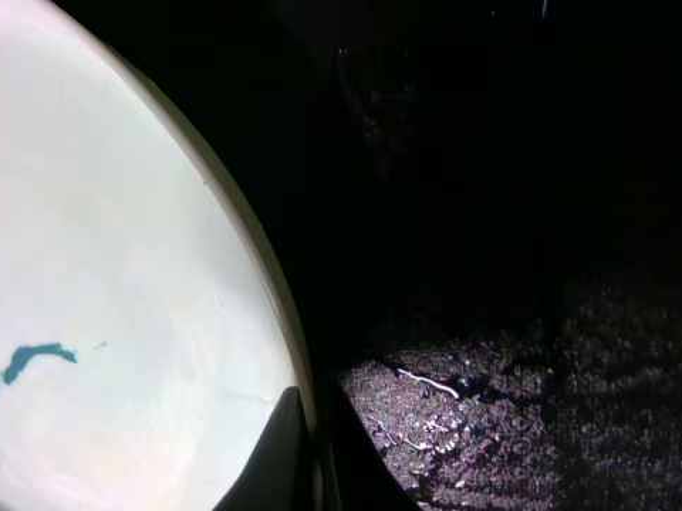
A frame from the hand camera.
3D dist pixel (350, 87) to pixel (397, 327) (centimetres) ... 5
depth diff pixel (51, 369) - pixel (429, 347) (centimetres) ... 2
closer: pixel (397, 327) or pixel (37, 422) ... pixel (397, 327)
